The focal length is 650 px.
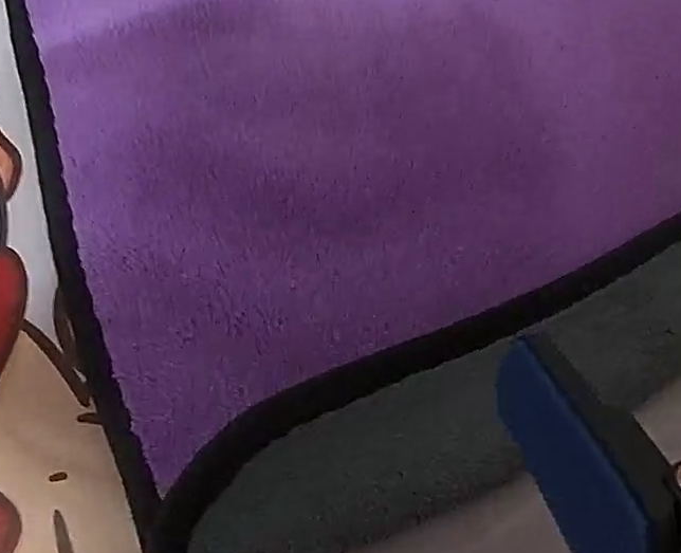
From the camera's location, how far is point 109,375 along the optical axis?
6.06 inches

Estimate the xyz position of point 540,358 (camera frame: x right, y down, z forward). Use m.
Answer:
(0.034, 0.015, 0.108)

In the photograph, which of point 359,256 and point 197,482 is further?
point 359,256

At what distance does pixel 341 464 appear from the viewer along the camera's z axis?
0.14 meters

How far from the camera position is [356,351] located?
164 mm

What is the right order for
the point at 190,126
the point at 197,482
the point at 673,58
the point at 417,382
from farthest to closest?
the point at 673,58 > the point at 190,126 > the point at 417,382 > the point at 197,482

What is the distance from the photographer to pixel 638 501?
0.07 metres

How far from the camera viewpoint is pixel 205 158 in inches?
6.73

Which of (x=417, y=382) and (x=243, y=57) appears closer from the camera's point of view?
(x=417, y=382)

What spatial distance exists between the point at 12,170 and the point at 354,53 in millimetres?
107

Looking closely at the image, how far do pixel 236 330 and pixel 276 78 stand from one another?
0.07m

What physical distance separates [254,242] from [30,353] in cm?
6.6

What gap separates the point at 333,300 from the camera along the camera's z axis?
6.57 inches

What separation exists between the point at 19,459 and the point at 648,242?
18.1 cm

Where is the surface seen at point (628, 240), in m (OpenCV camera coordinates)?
(0.088, -0.008, 0.184)

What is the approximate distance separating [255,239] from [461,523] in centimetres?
9.4

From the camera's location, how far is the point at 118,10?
0.584ft

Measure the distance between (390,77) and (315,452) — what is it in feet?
0.36

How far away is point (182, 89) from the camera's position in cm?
17.5

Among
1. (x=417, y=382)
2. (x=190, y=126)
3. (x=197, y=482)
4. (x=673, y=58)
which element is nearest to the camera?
(x=197, y=482)

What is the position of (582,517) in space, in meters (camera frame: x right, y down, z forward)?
(0.037, 0.037, 0.089)

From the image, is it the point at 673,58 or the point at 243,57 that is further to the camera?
the point at 673,58

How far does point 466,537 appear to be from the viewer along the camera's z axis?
0.530ft
